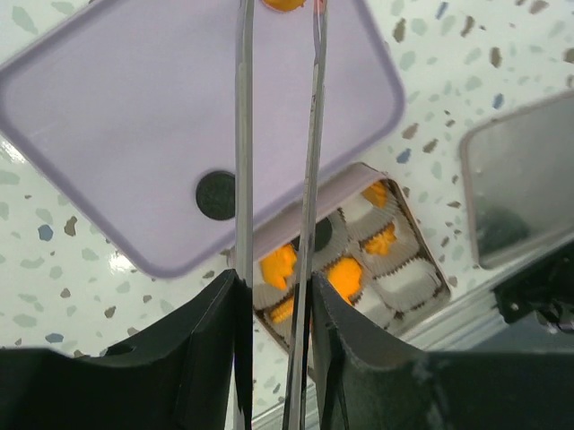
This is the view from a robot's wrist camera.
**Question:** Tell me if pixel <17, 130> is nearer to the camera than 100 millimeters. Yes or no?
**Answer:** no

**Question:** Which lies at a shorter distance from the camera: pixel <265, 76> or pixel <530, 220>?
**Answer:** pixel <265, 76>

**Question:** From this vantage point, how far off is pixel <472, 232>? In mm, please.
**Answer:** about 427 millimeters

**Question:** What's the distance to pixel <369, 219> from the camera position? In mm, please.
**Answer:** about 365 millimeters

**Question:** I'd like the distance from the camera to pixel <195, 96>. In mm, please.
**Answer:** about 302 millimeters

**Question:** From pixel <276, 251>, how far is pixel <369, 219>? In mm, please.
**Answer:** about 106 millimeters

